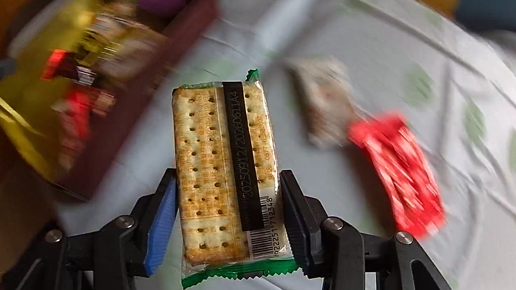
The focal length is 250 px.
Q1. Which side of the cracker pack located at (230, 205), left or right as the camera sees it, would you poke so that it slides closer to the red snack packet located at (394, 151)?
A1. left

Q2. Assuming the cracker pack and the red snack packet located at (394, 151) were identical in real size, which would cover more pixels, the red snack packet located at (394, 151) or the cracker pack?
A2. the cracker pack

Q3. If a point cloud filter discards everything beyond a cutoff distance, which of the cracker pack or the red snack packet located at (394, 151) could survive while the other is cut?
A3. the cracker pack

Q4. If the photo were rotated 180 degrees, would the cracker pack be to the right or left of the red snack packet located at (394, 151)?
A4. right

